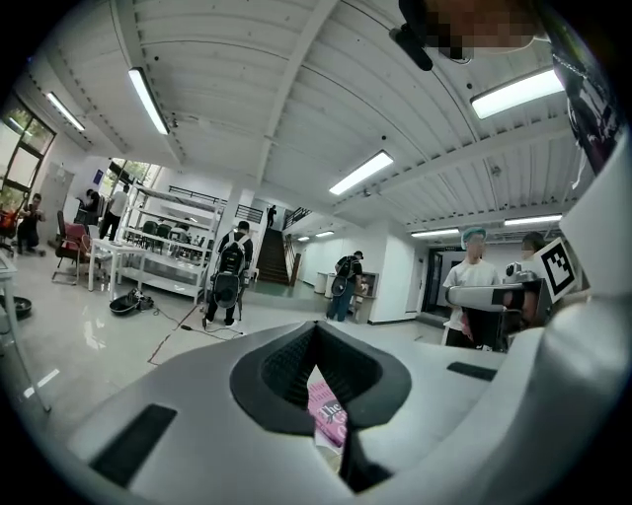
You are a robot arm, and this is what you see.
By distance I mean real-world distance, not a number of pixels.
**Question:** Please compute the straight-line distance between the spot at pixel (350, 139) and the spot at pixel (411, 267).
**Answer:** about 4.10 meters

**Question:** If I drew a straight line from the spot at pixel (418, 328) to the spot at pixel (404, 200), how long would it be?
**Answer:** about 3.52 meters

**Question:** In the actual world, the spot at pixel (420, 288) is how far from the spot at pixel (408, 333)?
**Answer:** about 2.15 meters

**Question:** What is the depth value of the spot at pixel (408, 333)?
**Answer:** about 3.04 meters

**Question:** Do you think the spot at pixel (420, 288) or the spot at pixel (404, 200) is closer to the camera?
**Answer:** the spot at pixel (404, 200)

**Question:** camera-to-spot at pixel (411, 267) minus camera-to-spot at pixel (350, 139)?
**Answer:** about 2.45 meters

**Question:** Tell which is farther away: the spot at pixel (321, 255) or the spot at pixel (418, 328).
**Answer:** the spot at pixel (321, 255)

